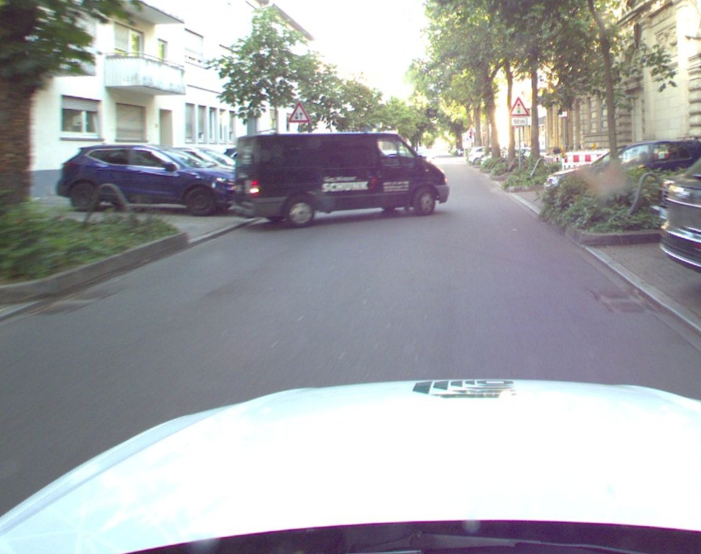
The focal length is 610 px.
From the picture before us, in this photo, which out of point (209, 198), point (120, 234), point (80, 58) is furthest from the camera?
point (209, 198)

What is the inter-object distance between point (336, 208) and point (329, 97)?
1707 centimetres

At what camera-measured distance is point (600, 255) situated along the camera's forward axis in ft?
27.1

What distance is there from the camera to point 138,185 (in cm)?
1507

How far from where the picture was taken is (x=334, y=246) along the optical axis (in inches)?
412

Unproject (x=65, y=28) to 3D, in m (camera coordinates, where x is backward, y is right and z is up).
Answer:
(-8.27, -3.67, 3.23)

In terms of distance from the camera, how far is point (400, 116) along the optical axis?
6952cm

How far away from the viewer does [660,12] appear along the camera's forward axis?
2078cm

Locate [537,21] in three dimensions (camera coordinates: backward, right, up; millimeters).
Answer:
(-10838, 3590, 4827)

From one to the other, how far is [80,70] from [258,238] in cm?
434

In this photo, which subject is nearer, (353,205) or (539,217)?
(539,217)

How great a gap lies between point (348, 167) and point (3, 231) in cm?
687

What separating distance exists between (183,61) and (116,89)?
5.98 meters

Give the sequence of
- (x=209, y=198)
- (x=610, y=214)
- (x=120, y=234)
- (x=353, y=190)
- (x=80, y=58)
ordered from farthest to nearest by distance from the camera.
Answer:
(x=209, y=198)
(x=353, y=190)
(x=120, y=234)
(x=610, y=214)
(x=80, y=58)

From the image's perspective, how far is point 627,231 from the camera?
8924 mm

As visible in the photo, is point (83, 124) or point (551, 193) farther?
point (83, 124)

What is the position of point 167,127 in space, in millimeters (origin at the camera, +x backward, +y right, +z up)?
(-26065, -7343, 6119)

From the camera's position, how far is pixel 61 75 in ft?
26.3

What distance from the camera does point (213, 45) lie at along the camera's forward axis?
29.9 meters

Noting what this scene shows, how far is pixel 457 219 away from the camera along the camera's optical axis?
1353 cm

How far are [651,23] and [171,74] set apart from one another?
18.7m

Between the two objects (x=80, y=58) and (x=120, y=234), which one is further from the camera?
(x=120, y=234)

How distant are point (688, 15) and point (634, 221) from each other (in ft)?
46.0
